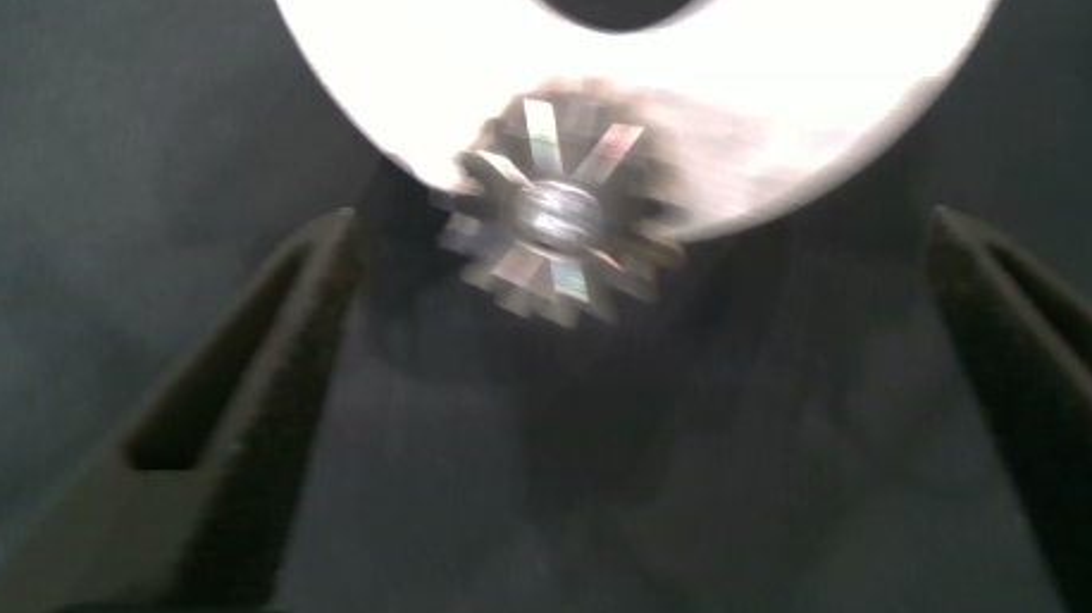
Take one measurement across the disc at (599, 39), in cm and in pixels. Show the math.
True span ≈ 13.0 cm
Edges: (294, 39), (976, 39)
Span in pixels = 976 - 294 = 682 px
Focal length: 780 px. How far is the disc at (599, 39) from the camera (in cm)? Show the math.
Depth = focal length · true span / span in pixels = 780 · 13.0 / 682 = 14.9 cm
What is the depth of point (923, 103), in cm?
15.6
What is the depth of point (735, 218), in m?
0.161
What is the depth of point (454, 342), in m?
0.188
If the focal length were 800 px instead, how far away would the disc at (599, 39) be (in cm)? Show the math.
Depth = focal length · true span / span in pixels = 800 · 13.0 / 682 = 15.2 cm
